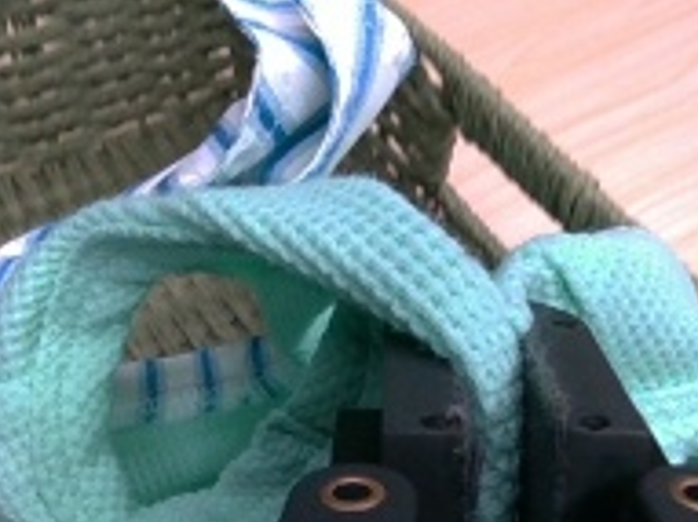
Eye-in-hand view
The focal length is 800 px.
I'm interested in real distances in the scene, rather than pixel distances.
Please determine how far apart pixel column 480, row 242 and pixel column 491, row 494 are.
The Euclidean distance from pixel column 480, row 242 to pixel column 491, row 494 measures 15.6cm.

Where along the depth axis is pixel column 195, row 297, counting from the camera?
The distance between the lens and pixel column 195, row 297 is 30.6cm.

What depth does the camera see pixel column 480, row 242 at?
Measured from the camera, pixel column 480, row 242 is 24.1cm away.

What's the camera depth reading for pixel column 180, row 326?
From the viewpoint of this photo, pixel column 180, row 326 is 29.7cm away.

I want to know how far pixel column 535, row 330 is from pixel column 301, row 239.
The distance separating pixel column 535, row 330 and pixel column 301, row 239 is roughly 3.1cm.

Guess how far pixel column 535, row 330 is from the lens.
Pixel column 535, row 330 appears at a camera distance of 9.8cm.

